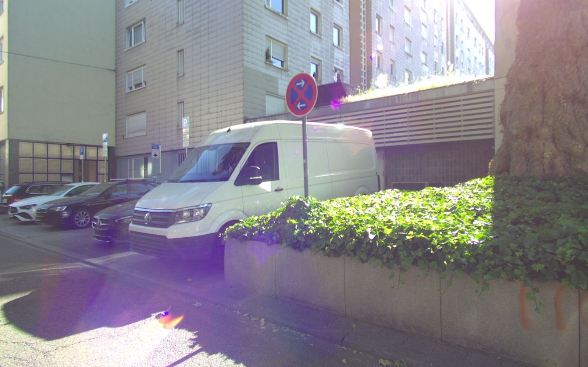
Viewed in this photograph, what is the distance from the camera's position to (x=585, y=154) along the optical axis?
5854 millimetres

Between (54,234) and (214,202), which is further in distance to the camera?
(54,234)

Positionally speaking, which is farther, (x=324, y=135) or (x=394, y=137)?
(x=394, y=137)

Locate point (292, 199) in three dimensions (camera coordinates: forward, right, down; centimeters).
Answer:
(711, -4, 29)

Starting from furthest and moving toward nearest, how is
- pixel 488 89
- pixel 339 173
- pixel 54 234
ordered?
pixel 488 89
pixel 54 234
pixel 339 173

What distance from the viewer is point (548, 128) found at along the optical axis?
19.5ft

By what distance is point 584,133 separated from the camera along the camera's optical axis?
19.2 feet

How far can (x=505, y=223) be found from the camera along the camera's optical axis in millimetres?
3779

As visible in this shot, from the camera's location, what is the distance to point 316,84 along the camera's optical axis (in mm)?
4918

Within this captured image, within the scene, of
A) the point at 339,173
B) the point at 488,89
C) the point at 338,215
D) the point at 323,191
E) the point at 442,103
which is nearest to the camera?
the point at 338,215

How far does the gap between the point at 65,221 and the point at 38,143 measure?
55.5 feet

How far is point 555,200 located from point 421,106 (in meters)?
8.02

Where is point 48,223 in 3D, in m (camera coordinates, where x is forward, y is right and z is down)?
(10.77, -7.48, 1.19)

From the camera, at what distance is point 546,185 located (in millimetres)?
5492

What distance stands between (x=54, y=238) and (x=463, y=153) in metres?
12.4

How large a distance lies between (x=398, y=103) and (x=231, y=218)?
8506 mm

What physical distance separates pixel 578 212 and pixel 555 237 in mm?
1052

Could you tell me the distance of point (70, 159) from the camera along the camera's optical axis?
21.8 meters

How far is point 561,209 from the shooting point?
3984mm

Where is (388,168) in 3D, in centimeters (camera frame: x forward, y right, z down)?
(1353, 338, -54)

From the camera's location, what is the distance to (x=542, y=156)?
19.8ft

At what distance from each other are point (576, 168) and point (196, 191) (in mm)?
5828

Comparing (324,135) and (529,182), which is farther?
(324,135)
